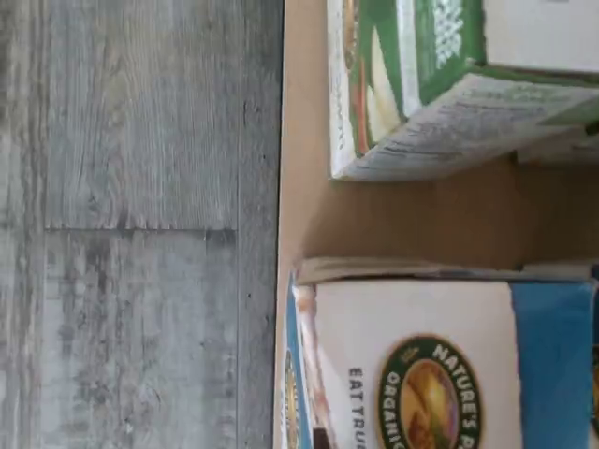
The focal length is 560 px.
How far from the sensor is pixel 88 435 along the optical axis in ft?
1.279

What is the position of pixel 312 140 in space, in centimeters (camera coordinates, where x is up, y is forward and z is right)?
(5.5, 33.1, 0.3)

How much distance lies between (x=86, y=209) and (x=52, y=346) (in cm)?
9.7

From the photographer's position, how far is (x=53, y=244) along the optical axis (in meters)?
0.393

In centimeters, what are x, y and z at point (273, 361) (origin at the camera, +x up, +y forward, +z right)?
(-9.0, 40.3, -2.4)

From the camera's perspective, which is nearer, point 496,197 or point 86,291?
point 496,197

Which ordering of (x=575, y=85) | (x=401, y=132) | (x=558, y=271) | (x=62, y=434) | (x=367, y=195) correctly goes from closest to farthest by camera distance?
(x=575, y=85) → (x=401, y=132) → (x=558, y=271) → (x=367, y=195) → (x=62, y=434)

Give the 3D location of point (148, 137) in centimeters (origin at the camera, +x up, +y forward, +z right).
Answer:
(6.9, 40.2, -11.3)

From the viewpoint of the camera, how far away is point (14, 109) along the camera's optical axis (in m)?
0.396

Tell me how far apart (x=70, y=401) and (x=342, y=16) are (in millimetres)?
307

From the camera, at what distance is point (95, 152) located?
398mm

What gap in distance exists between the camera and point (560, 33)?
5.18 inches

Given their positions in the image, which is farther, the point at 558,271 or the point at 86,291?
the point at 86,291

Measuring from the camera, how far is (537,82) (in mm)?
136

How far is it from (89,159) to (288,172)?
0.518 ft

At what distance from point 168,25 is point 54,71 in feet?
0.280

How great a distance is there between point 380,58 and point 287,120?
13.6cm

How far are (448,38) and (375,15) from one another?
0.073 meters

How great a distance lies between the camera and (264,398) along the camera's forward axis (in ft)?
1.316

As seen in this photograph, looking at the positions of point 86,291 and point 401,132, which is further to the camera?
point 86,291

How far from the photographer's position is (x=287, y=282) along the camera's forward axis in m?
0.328

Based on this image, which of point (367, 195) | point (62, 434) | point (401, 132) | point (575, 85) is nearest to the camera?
point (575, 85)

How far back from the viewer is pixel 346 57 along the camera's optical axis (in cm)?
25.9
